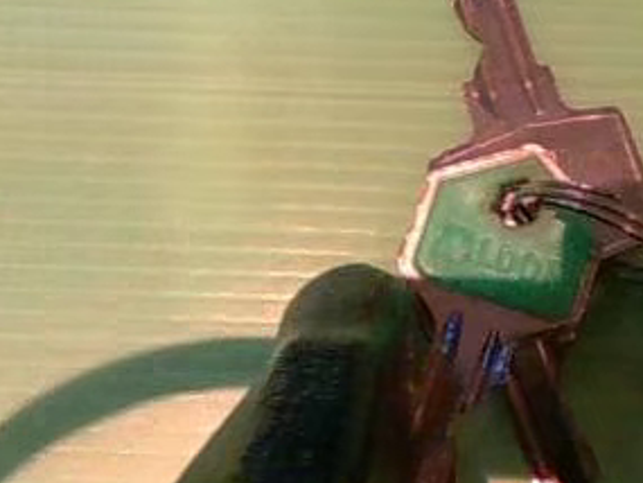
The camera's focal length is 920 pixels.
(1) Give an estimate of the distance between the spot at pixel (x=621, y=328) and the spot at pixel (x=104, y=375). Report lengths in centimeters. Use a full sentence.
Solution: The direct distance between the spot at pixel (x=621, y=328) and the spot at pixel (x=104, y=375) works out to 6.2 centimetres.
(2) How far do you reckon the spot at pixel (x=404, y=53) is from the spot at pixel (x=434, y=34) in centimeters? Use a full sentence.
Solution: The distance from the spot at pixel (x=404, y=53) to the spot at pixel (x=434, y=34) is 0.5 centimetres.
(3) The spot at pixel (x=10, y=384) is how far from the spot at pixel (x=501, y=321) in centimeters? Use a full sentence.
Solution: From the spot at pixel (x=501, y=321) to the spot at pixel (x=10, y=384) it is 6.1 centimetres.
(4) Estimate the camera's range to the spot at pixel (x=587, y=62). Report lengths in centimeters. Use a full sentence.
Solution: Relative to the camera, the spot at pixel (x=587, y=62) sits at a depth of 11.5 centimetres.
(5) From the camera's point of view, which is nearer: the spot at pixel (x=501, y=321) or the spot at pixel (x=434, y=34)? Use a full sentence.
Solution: Of the spot at pixel (x=501, y=321) and the spot at pixel (x=434, y=34), the lower depth value goes to the spot at pixel (x=501, y=321).
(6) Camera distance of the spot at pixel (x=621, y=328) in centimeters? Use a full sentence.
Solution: In camera coordinates, the spot at pixel (x=621, y=328) has a depth of 10.2 centimetres.
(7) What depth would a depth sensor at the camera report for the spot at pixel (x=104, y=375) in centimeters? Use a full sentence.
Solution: From the lens, the spot at pixel (x=104, y=375) is about 11.6 centimetres away.
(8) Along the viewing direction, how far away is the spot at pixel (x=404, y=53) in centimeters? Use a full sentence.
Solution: The z-distance from the camera to the spot at pixel (x=404, y=53) is 12.2 centimetres.
